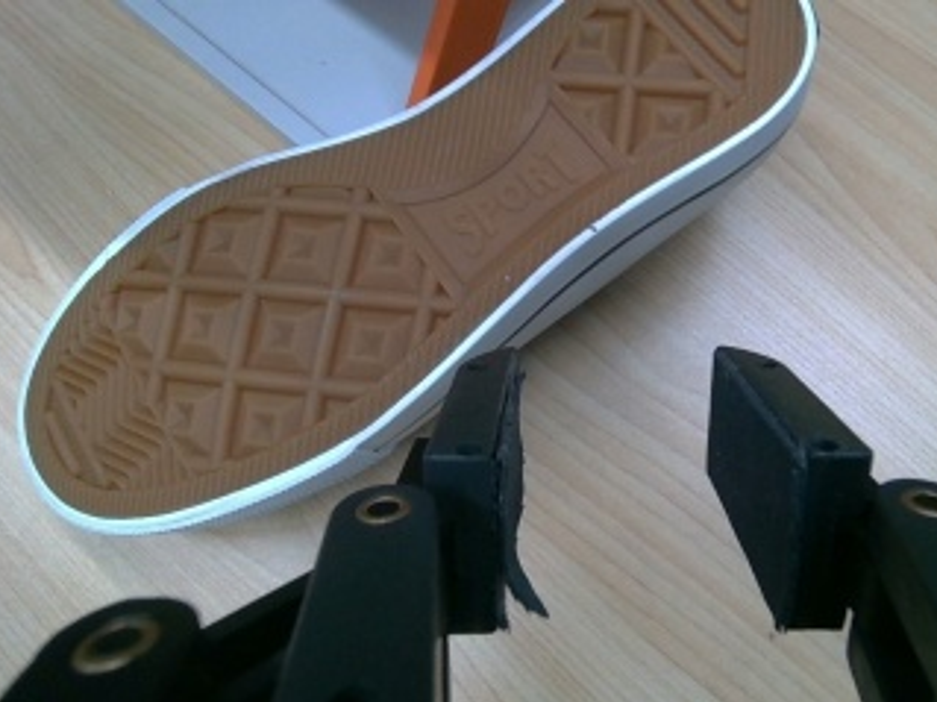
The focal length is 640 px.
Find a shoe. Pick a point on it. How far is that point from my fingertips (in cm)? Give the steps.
Where the fingertips would meet: pixel (613, 389), depth ≈ 11.2 cm
Shoe: pixel (268, 327), depth ≈ 17.0 cm
Ahead = object depth - fingertip depth = 17.0 - 11.2 = 5.8 cm
Right of the fingertips ≈ -8.7 cm
Down from the fingertips ≈ -1.3 cm
Total distance = sqrt(ahead^2 + right^2 + down^2) = sqrt(5.8^2 + (-8.7)^2 + (-1.3)^2) = 10.5 cm
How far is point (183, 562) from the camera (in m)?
0.202
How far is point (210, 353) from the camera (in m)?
0.172
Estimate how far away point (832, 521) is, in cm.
7.3
